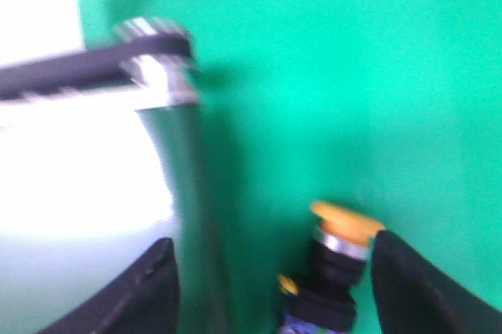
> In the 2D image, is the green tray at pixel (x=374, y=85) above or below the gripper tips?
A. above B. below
A.
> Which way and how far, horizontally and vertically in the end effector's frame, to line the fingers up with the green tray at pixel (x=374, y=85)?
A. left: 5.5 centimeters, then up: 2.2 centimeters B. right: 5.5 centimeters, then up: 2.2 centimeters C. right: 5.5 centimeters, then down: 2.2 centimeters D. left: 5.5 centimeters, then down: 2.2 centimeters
B.
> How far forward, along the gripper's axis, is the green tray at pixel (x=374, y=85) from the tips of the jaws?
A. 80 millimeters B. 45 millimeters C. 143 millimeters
C.
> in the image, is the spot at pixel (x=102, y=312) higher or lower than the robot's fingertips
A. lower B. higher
A.
